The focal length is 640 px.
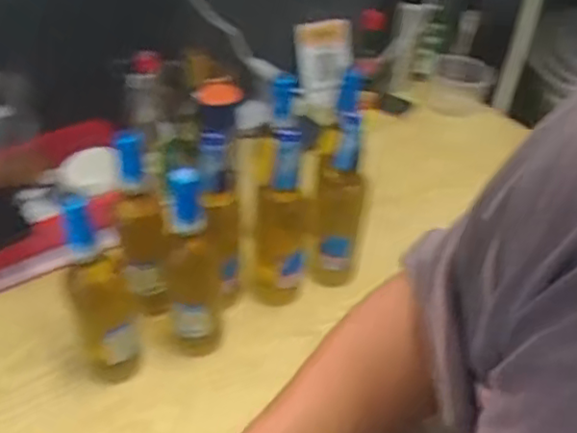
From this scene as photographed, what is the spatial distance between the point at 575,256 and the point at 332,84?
1102mm

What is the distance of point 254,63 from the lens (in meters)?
1.155

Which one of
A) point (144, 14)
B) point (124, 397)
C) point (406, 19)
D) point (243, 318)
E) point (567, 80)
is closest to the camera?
point (124, 397)

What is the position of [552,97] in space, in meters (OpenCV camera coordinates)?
(0.584, -0.263, 1.453)

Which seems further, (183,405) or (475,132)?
(475,132)

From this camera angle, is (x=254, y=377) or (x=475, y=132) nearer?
(x=254, y=377)

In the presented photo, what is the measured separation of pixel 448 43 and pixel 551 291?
4.363 feet

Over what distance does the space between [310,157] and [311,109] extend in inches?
6.49

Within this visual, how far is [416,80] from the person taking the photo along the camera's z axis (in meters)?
1.418

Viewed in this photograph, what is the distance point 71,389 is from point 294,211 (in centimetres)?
36.3

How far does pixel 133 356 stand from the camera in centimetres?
82.2

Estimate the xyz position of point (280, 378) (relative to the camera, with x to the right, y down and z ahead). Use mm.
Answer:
(-11, 214, 853)

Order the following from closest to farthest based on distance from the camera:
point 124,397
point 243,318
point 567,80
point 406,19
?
1. point 124,397
2. point 243,318
3. point 406,19
4. point 567,80

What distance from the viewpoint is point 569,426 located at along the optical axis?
234 millimetres

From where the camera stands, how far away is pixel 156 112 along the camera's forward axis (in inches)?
41.07

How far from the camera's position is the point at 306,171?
110.6cm

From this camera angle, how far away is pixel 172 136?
102.3 centimetres

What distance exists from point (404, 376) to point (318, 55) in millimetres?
1023

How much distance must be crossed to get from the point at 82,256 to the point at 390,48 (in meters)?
0.853

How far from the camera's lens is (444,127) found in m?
1.333

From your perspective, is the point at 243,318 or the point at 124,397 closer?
the point at 124,397

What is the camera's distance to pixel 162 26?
3.363 feet

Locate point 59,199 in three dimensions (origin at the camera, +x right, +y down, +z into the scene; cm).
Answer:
(-38.1, -2.8, 105.7)
